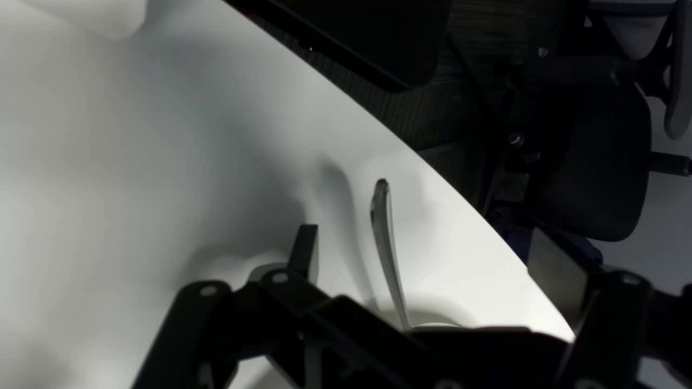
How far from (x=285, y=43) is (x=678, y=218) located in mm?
1366

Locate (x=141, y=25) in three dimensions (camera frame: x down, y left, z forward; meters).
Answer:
(-0.052, 0.063, 0.121)

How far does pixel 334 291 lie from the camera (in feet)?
0.564

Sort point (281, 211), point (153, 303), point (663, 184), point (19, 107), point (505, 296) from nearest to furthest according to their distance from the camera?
point (19, 107) → point (153, 303) → point (281, 211) → point (505, 296) → point (663, 184)

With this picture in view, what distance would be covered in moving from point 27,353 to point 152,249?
0.135 feet

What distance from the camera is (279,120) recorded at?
0.494 ft

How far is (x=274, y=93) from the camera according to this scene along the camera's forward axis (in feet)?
0.489

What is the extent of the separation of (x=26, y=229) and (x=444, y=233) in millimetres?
172

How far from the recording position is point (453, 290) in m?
0.219

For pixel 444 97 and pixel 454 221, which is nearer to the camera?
pixel 454 221

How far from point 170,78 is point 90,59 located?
0.022m

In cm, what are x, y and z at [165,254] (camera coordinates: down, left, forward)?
(1.9, 6.0, 13.1)

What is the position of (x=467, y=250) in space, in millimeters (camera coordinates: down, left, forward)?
(31, -67, 223)

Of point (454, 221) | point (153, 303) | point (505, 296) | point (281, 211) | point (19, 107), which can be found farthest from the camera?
point (505, 296)

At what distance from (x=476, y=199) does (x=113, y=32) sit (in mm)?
1316

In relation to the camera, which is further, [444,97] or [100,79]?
[444,97]

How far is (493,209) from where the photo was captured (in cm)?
136.0

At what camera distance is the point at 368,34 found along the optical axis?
0.562 feet

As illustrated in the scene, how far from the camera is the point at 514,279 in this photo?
0.253m

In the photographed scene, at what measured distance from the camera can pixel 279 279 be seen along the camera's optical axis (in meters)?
0.114

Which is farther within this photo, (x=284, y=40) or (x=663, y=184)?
(x=663, y=184)

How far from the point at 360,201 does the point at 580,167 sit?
823 millimetres

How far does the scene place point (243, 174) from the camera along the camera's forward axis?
14.4cm
